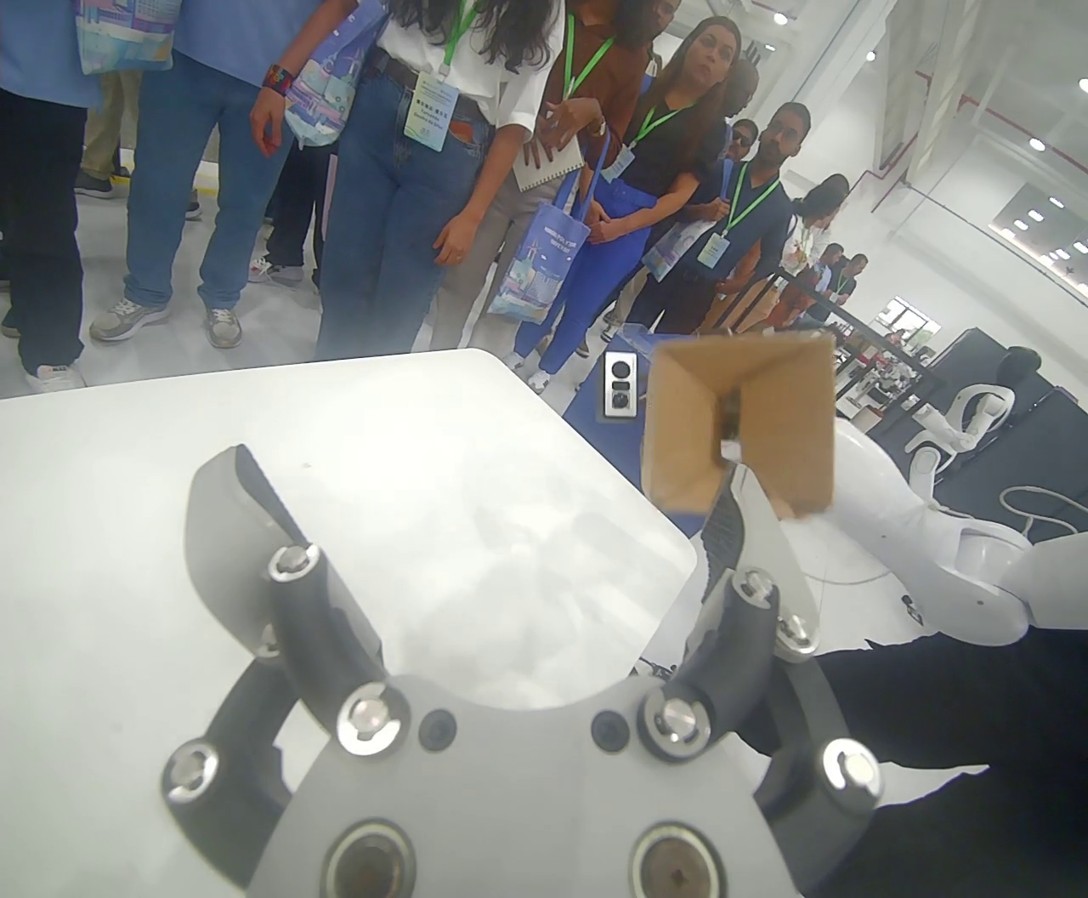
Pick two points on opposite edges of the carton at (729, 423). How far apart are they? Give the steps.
Actual size: about 8.0 cm
Opposite edges: (646, 422), (834, 426)
Apparent size = sqrt((834 - 646)^2 + (426 - 422)^2) = 188 px
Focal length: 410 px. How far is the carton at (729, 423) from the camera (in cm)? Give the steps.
Distance from the camera = focal length * actual size / apparent size = 410 * 8.0 / 188 = 17.4 cm
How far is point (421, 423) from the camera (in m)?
0.615
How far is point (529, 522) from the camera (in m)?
0.568
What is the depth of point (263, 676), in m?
0.071
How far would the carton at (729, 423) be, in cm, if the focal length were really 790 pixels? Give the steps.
Distance from the camera = focal length * actual size / apparent size = 790 * 8.0 / 188 = 33.6 cm
